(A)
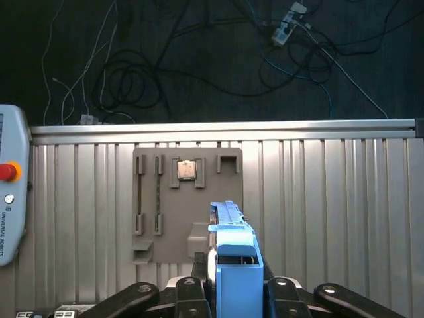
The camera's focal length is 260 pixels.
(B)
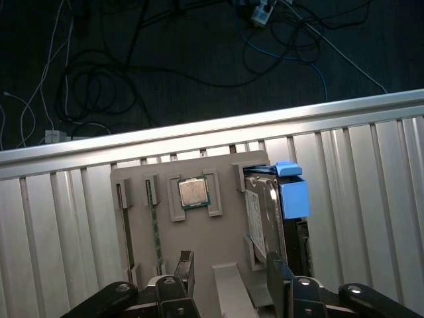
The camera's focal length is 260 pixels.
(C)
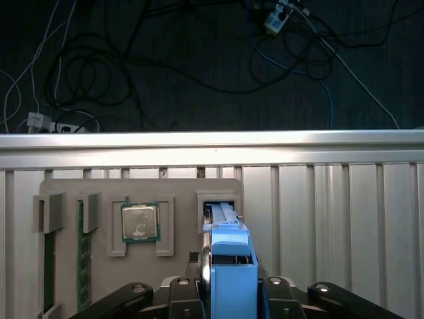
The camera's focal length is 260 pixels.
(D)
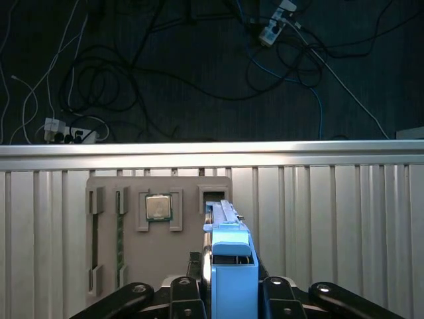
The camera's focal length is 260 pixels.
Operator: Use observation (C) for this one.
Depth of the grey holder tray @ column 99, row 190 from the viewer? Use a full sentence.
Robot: Measured from the camera, the grey holder tray @ column 99, row 190 is 0.264 m away.
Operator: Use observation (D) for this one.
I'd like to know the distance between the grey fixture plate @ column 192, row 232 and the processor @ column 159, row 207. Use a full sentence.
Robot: The straight-line distance between the grey fixture plate @ column 192, row 232 and the processor @ column 159, row 207 is 0.060 m.
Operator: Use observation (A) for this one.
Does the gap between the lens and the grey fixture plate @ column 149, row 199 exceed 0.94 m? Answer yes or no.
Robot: no
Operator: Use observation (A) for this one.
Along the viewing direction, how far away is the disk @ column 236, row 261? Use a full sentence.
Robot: Seen from the camera, the disk @ column 236, row 261 lies at a depth of 0.119 m.
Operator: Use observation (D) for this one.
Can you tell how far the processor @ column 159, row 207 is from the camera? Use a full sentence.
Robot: Seen from the camera, the processor @ column 159, row 207 lies at a depth of 0.363 m.
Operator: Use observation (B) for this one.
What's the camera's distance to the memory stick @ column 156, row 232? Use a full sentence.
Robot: In camera coordinates, the memory stick @ column 156, row 232 has a depth of 0.320 m.
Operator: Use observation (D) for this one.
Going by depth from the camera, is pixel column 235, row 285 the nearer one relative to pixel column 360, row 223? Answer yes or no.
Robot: yes
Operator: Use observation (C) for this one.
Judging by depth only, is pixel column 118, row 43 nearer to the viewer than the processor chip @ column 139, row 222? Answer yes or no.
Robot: no
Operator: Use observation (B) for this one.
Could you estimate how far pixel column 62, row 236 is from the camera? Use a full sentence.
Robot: Looking through the camera, pixel column 62, row 236 is about 0.338 m away.
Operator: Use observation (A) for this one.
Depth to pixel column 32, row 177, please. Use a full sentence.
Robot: The camera sees pixel column 32, row 177 at a depth of 0.507 m.
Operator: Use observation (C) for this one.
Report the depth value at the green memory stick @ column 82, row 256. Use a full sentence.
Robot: The green memory stick @ column 82, row 256 has a depth from the camera of 0.243 m.
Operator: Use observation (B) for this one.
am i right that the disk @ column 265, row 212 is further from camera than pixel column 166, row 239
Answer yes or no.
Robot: no
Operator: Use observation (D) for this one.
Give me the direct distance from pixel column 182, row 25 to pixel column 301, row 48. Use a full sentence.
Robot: From pixel column 182, row 25 to pixel column 301, row 48 it is 0.575 m.
